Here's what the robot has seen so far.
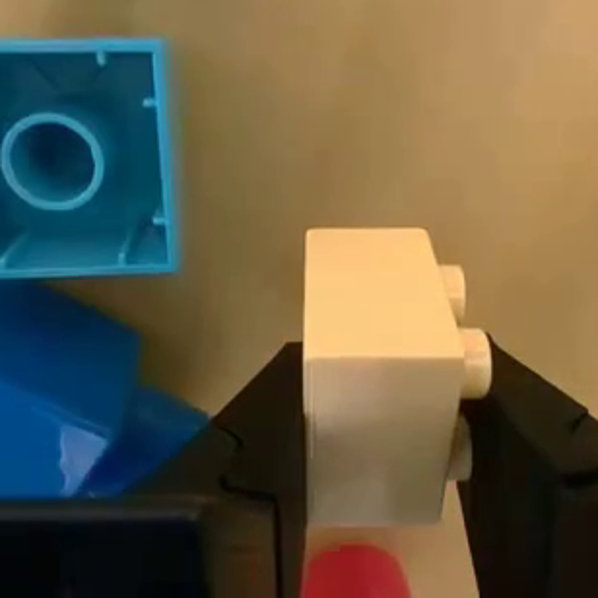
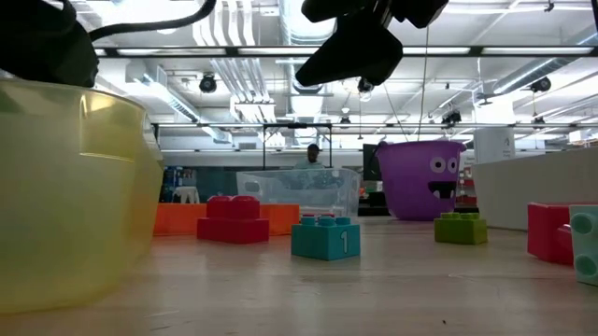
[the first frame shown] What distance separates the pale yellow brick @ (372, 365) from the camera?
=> 74 millimeters
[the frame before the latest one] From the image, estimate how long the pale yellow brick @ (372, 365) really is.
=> 44 millimeters
